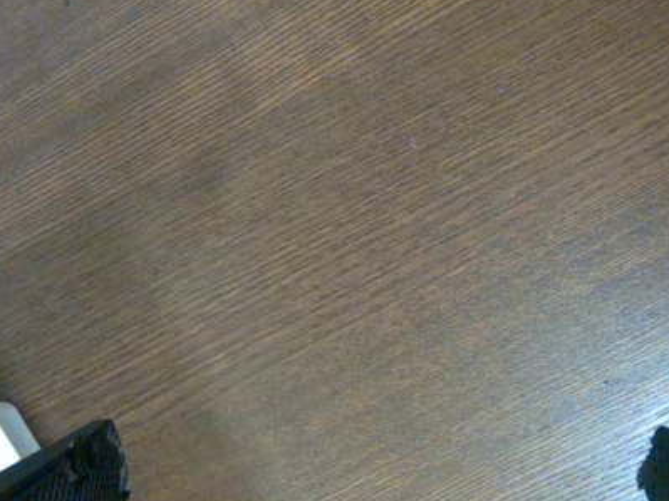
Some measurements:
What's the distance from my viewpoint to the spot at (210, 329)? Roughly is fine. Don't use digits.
Twenty-six centimetres

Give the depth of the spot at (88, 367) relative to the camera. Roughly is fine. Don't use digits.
Twenty-six centimetres

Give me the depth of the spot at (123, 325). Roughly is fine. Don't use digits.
Twenty-six centimetres

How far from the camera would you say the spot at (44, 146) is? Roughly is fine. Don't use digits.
Twenty-six centimetres

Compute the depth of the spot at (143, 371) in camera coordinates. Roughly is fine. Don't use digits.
Twenty-six centimetres

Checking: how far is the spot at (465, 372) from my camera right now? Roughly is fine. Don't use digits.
Twenty-four centimetres

